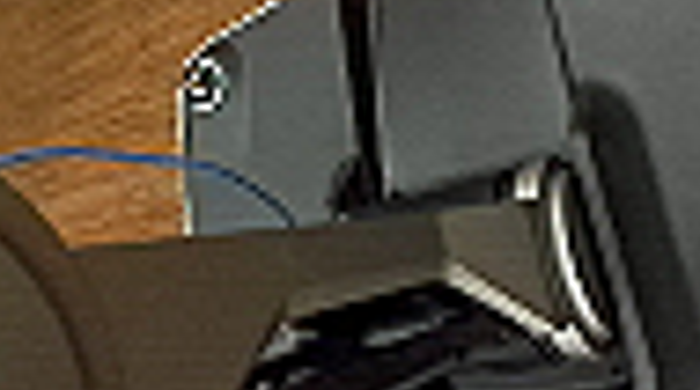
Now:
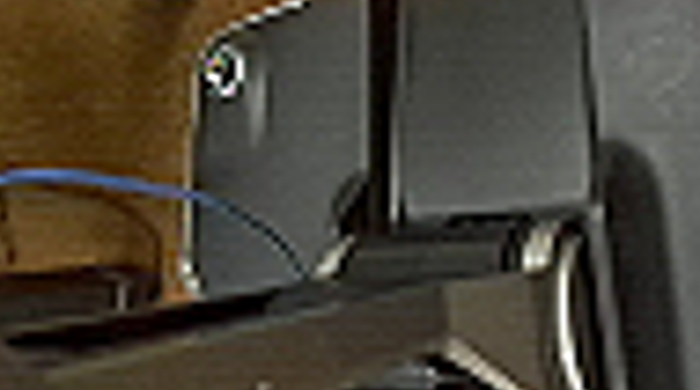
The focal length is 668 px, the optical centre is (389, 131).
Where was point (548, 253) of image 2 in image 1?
[538, 183]
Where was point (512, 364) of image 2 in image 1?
[517, 287]
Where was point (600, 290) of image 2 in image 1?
[595, 216]
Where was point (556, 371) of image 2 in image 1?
[562, 296]
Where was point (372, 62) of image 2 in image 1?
[347, 52]
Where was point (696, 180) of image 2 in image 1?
[671, 100]
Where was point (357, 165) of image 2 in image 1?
[347, 151]
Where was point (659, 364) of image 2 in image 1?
[664, 283]
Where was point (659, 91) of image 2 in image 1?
[623, 24]
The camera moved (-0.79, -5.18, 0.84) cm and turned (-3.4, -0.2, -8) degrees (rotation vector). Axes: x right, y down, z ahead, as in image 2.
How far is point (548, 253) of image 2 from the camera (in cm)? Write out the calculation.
In image 1: (538, 183)
Lens distortion: small
With the camera's turn undone = (538, 183) rotated by (3.4, 0.2, 8) degrees = (534, 164)
Shift in y = 164 - 253 = -89 px
Pixels from centre = 164 - 131 = 33 px
Depth = (focal length · move down - pixels from centre · move ahead) / shift = (668 · (-5.18) - 33 · 0.84) / (-89) = (-3460.24 - 27.72) / (-89) = -3487.96 / (-89) = 39.2 cm
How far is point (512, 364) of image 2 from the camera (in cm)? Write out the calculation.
In image 1: (517, 287)
Lens distortion: small
With the camera's turn undone = (517, 287) rotated by (3.4, 0.2, 8) degrees = (498, 262)
Shift in y = 262 - 364 = -102 px
Pixels from centre = 262 - 131 = 131 px
Depth = (focal length · move down - pixels from centre · move ahead) / shift = (668 · (-5.18) - 131 · 0.84) / (-102) = (-3460.24 - 110.04) / (-102) = -3570.28 / (-102) = 35.0 cm
